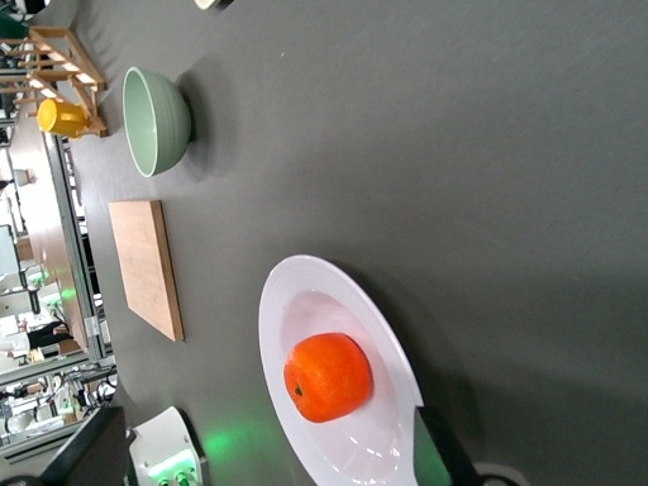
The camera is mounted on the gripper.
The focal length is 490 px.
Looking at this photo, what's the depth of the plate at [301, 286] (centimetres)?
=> Maybe 40.8 cm.
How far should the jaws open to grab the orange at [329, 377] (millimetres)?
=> I'd estimate 65 mm.
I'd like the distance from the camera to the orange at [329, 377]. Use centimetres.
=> Looks like 36.4 cm.
